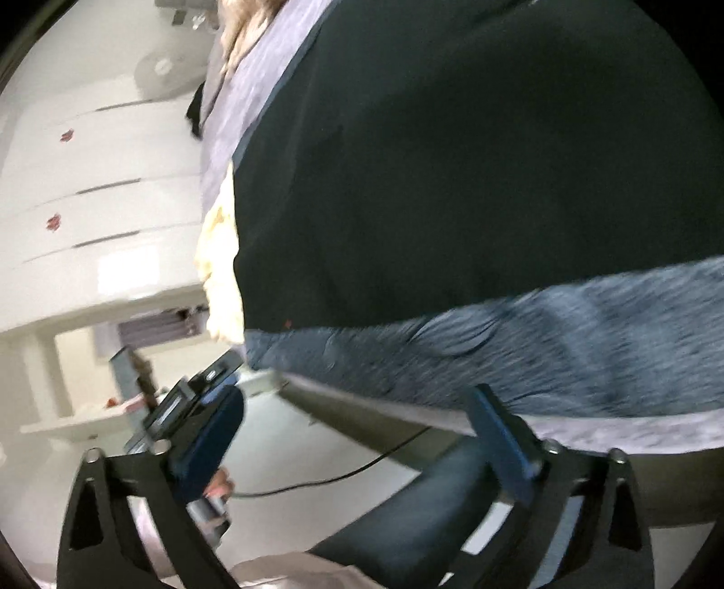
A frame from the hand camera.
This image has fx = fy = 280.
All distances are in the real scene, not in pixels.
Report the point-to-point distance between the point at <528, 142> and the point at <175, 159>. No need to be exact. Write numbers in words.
two thousand two millimetres
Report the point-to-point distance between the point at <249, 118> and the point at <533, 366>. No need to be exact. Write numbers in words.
four hundred eighty-six millimetres
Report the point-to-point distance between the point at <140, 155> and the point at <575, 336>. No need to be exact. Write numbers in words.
two thousand eighty-four millimetres
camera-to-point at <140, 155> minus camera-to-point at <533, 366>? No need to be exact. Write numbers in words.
one thousand ninety-one millimetres
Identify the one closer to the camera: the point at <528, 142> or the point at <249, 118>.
the point at <528, 142>
